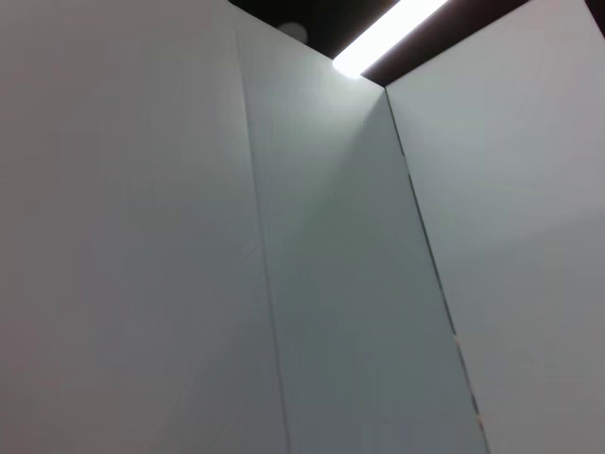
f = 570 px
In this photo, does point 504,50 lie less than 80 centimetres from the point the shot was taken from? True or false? false
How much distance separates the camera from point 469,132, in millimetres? 1182 millimetres
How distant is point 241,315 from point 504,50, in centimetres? 79.0 centimetres
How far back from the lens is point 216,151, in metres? 0.780 metres
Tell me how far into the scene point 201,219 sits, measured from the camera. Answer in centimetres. 72.8 centimetres
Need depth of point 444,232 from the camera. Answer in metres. 1.183 metres
